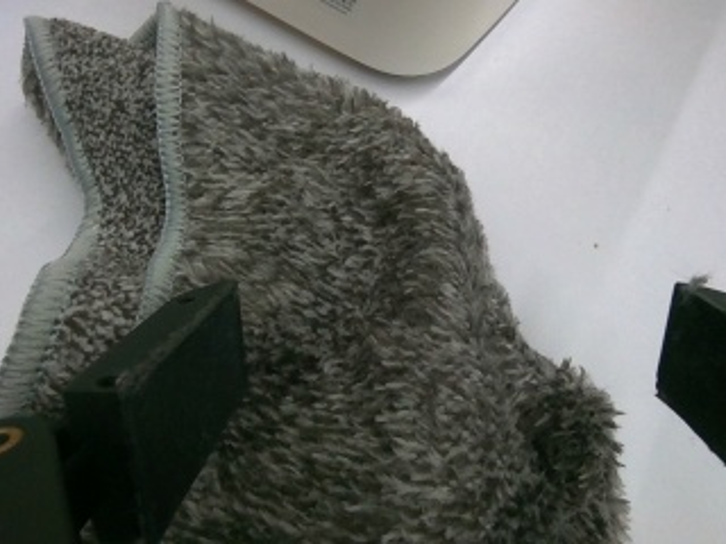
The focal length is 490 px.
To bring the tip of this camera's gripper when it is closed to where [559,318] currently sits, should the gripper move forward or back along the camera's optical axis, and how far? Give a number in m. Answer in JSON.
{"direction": "forward", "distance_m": 0.047}

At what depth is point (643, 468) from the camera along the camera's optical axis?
13.7cm

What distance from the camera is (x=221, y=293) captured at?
85mm

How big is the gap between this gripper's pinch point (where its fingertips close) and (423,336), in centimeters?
1.4

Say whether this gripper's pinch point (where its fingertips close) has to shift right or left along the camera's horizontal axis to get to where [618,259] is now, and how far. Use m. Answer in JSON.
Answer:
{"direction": "right", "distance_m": 0.073}

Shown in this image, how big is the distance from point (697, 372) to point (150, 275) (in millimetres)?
100

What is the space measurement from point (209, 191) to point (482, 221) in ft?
0.315

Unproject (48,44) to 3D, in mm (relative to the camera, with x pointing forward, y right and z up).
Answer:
(140, -84, 61)

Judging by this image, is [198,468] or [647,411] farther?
[647,411]

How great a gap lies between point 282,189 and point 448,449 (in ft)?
0.234

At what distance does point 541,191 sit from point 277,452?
13.8 cm

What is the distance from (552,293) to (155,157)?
127 mm

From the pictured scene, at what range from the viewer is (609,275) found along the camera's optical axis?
0.553 ft

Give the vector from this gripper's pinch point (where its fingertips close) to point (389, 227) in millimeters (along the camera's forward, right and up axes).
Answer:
(13, -13, 19)

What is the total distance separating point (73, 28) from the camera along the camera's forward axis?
144 millimetres

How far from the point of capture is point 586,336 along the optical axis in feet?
0.512

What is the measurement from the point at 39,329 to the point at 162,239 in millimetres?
37

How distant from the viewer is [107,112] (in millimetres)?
135

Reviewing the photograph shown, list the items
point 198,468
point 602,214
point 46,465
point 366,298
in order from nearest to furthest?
point 46,465
point 198,468
point 366,298
point 602,214

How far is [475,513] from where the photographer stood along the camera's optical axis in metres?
0.085

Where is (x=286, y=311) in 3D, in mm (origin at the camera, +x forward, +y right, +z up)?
(113, -17, -9)

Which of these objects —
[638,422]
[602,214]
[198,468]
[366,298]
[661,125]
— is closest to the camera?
[198,468]

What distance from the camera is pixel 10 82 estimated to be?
0.187 m

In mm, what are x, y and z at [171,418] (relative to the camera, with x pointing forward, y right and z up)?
(68, -25, -20)

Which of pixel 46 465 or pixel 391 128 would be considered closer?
pixel 46 465

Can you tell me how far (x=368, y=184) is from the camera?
0.414 ft

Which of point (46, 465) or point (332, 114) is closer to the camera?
point (46, 465)
